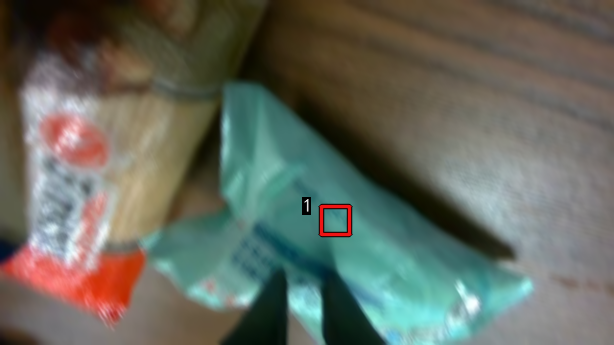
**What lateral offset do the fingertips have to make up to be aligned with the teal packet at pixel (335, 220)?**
1.0 centimetres right

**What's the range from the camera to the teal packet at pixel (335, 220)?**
9.4 centimetres

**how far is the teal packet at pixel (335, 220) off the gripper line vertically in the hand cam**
1.8 centimetres up

